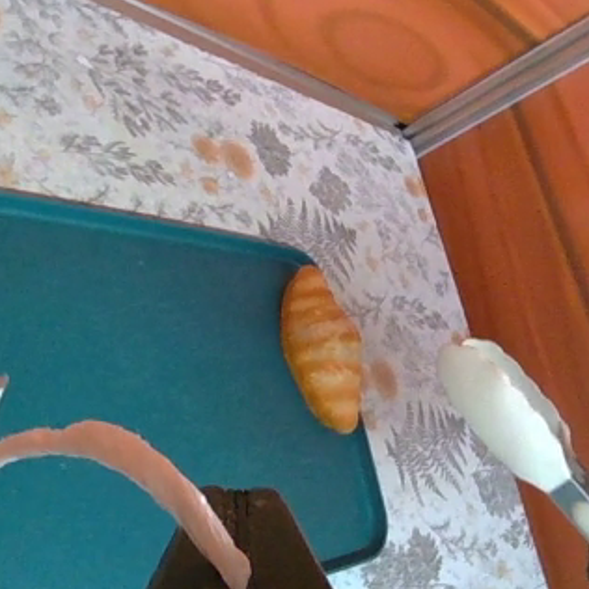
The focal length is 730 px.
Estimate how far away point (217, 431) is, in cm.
52.2
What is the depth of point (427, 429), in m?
0.72
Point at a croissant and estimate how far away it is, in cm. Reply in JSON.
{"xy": [321, 342], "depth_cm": 58.3}
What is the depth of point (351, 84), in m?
0.90
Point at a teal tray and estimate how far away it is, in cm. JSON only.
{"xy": [131, 319], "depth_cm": 50.9}
